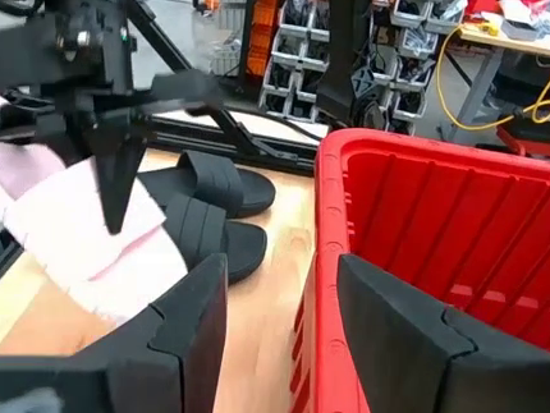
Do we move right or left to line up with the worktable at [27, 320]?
Left.

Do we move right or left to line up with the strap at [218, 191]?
Left.

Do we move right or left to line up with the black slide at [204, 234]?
Left.

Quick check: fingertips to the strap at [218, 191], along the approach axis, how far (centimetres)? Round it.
Around 39 centimetres to go.

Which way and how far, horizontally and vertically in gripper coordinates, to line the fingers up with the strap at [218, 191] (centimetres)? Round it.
The in-plane displacement from the gripper axis to the strap at [218, 191] amounts to 4 centimetres to the left and 12 centimetres down.

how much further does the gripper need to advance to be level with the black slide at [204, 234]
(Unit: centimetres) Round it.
Looks like 31 centimetres.

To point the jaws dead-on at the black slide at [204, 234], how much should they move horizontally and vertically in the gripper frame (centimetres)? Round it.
The gripper should go 5 centimetres to the left and 14 centimetres down.

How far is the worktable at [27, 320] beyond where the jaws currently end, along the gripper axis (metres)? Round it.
It's 0.23 metres.

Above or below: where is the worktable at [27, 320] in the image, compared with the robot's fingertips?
The worktable at [27, 320] appears below the robot's fingertips in the image.

